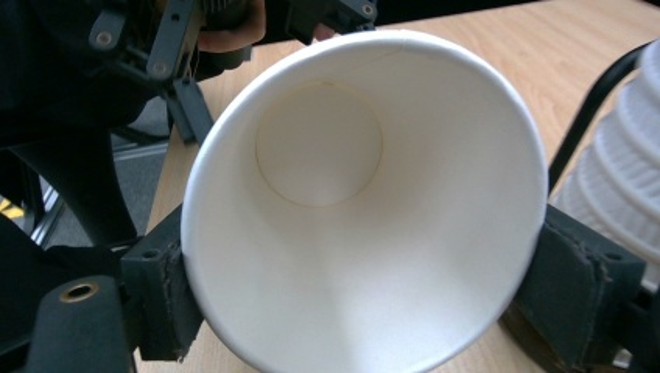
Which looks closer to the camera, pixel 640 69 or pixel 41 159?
pixel 640 69

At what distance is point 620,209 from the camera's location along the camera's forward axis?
11.3 centimetres

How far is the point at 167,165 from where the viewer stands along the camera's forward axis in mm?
297

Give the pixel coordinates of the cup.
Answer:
(366, 210)

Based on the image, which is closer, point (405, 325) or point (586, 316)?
point (586, 316)

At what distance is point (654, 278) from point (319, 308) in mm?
113

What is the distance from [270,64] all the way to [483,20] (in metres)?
0.29

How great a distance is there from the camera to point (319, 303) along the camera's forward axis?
3.45 inches

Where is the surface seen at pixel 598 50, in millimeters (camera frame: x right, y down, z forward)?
(296, -150, 369)

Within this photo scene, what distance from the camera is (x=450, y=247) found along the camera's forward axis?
8.6 cm

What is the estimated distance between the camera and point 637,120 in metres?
0.10

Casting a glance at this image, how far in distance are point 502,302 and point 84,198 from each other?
48.6cm

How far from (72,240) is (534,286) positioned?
49.25 inches

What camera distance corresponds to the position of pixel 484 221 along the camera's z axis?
0.260 feet

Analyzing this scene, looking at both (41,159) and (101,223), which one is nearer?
(41,159)

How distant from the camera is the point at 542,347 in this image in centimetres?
16.2

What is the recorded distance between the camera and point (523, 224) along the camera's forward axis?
71 mm

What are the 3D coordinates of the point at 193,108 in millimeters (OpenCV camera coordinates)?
(-53, -31, 132)
